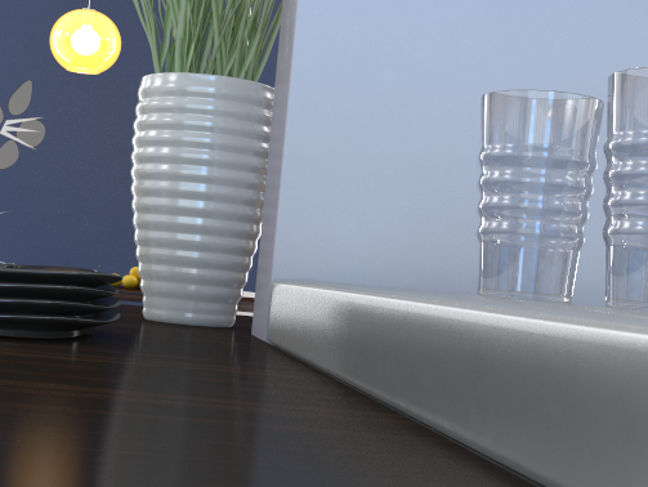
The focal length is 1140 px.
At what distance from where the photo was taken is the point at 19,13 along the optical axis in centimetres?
715

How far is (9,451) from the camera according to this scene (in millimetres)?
315

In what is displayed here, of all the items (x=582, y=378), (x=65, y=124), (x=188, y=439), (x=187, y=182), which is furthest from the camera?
(x=65, y=124)

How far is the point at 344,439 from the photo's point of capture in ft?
1.34

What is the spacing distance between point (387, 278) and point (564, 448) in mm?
667

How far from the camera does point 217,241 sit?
1114mm

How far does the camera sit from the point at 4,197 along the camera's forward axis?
7.11m

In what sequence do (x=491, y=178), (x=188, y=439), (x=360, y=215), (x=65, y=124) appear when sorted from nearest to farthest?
(x=188, y=439) → (x=491, y=178) → (x=360, y=215) → (x=65, y=124)

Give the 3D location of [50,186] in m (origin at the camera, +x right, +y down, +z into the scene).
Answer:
(-1.73, -0.36, 7.16)

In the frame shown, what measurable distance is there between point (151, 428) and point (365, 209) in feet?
2.05

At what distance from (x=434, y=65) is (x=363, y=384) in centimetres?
48

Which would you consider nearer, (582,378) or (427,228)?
(582,378)

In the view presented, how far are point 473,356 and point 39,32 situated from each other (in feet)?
23.4

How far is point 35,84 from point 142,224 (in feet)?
20.8

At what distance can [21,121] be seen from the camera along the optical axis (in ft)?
23.4

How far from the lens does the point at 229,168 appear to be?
1.11 m

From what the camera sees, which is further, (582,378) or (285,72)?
(285,72)

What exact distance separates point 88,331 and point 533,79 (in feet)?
1.52

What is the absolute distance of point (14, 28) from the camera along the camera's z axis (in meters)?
7.14

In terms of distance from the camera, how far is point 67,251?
283 inches

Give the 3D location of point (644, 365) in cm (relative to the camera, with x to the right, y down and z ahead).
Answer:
(8, 3, 29)

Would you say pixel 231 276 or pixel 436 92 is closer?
pixel 436 92

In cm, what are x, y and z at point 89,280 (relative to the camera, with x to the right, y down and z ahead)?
(-15, 2, 74)
